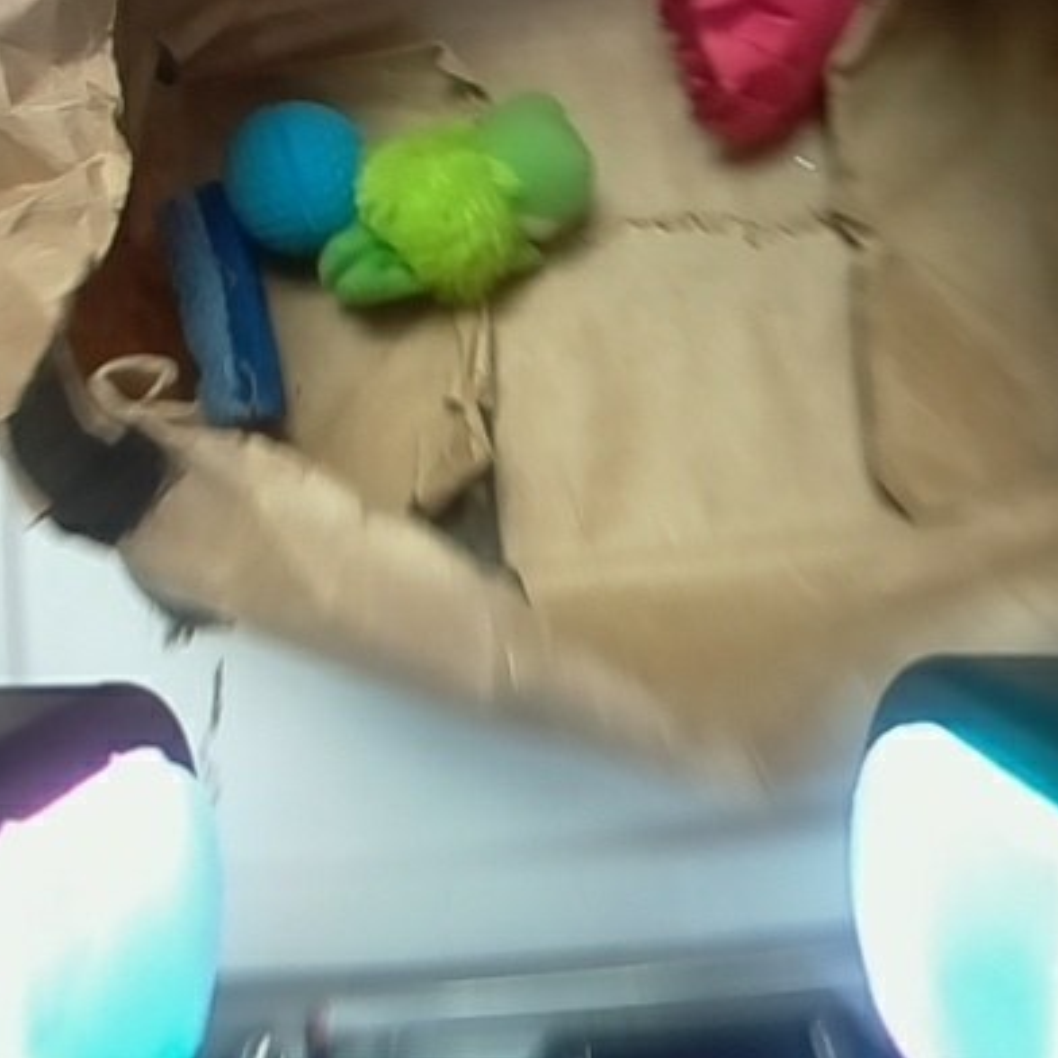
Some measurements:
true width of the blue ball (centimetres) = 3.4
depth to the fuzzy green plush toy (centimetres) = 22.2
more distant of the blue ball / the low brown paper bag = blue ball
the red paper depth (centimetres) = 21.6
